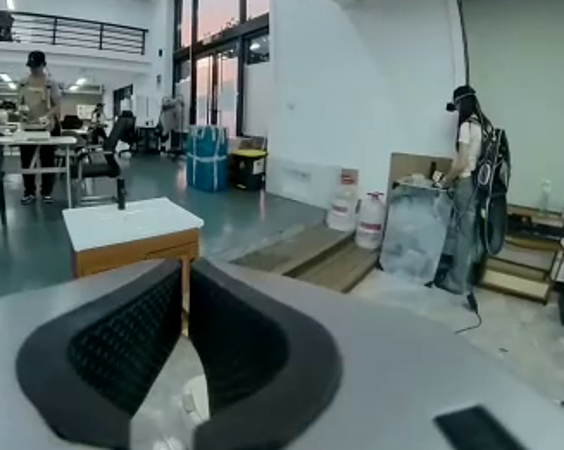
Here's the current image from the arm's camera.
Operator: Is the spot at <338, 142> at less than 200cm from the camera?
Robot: No
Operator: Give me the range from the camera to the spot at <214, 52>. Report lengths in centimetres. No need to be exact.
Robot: 440cm
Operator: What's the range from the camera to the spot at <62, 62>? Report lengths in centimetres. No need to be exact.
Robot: 395cm
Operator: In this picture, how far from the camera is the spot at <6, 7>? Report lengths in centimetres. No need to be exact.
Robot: 252cm
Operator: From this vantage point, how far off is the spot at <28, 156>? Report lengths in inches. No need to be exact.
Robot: 66in
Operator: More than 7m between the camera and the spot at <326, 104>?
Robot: No
